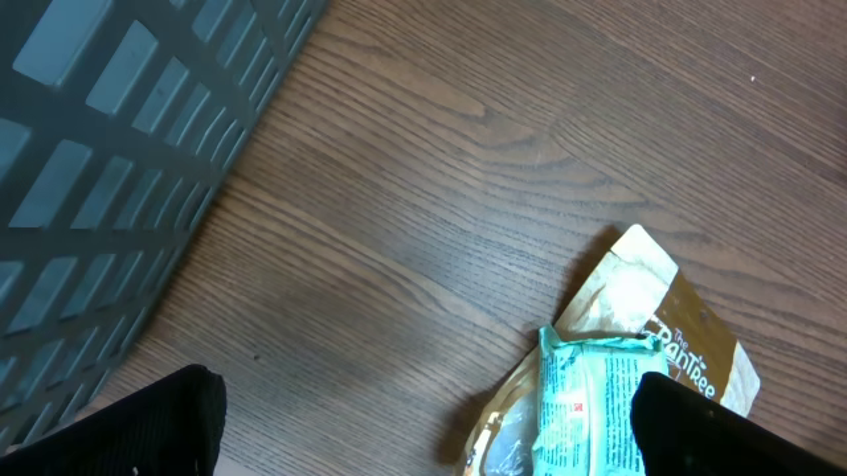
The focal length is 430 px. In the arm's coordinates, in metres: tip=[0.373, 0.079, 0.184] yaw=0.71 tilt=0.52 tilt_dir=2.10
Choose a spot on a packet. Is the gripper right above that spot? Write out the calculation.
Packet: pixel (637, 298)
Where the gripper would land: (393, 304)
Offset right in the picture ≈ 0.150 m
Offset up in the picture ≈ 0.007 m
Picture right, in the arm's axes = (cos(yaw), sin(yaw)) = (cos(0.71), sin(0.71)) = (0.758, 0.652)
Picture up, in the arm's axes = (-sin(yaw), cos(yaw)) = (-0.652, 0.758)
Move = offset right · picture right + offset up · picture up = 0.150 · (0.758, 0.652) + 0.007 · (-0.652, 0.758) = (0.109, 0.103) m
Goal = tip + move = (0.373, 0.079) + (0.109, 0.103) = (0.482, 0.182) m
Distance to move = √(0.109² + 0.103²) = 0.150 m
Lined up (within 0.02 m)? 0.150 ≥ 0.02, so no
